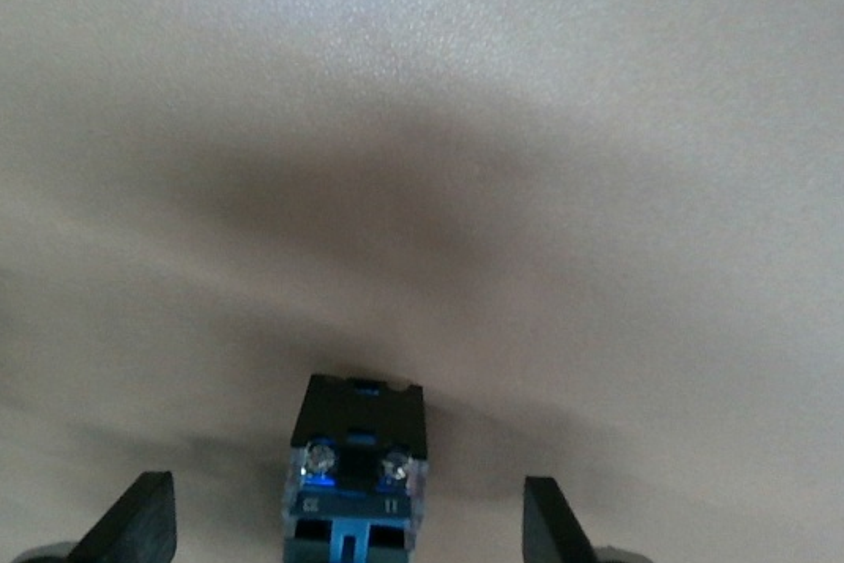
Operator: What's the fingertip-to-target distance if the target is the button at (351, 522)? Tell me briefly.
Robot: The button at (351, 522) sits 33 mm from the gripper's fingertips.
